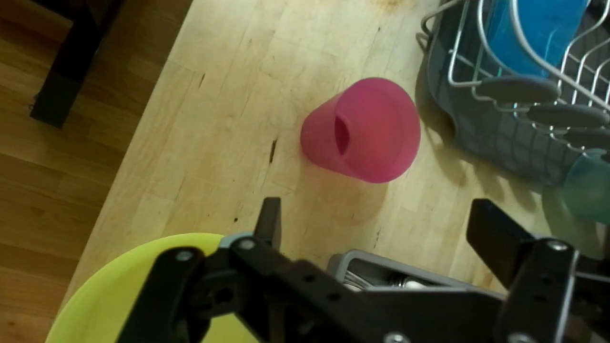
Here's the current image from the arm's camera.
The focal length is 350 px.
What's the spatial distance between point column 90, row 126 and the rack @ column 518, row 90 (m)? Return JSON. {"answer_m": 1.118}
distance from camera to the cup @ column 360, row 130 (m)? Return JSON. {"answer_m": 0.327}
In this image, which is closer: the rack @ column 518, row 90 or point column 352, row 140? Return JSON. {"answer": "rack @ column 518, row 90"}
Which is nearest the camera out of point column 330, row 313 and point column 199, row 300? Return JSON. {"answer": "point column 330, row 313"}
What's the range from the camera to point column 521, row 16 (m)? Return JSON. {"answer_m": 0.265}
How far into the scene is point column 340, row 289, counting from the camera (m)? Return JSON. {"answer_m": 0.087}
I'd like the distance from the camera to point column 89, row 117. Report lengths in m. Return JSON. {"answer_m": 1.037}
